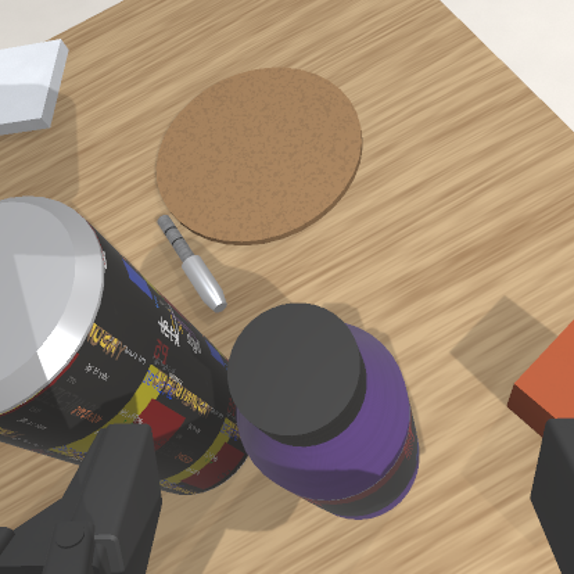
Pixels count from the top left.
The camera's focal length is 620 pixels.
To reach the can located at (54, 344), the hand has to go left.
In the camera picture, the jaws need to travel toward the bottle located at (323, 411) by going up.
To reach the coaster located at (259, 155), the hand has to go left.
